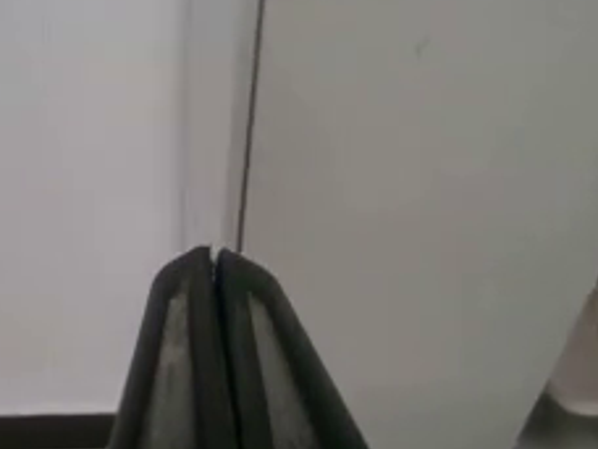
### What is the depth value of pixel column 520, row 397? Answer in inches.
30.5 inches

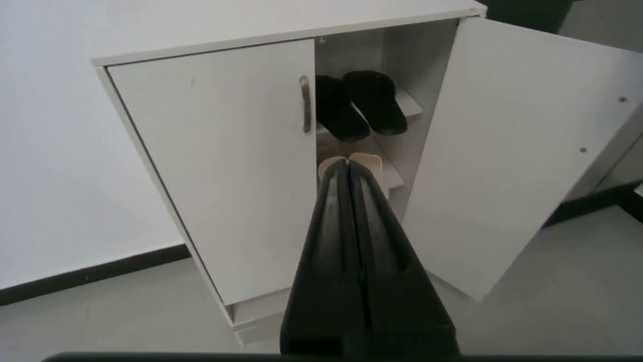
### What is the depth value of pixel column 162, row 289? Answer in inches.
43.4 inches

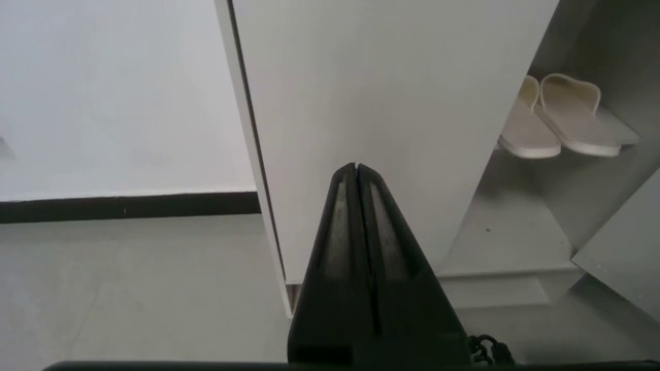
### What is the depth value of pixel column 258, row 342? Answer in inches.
26.7 inches

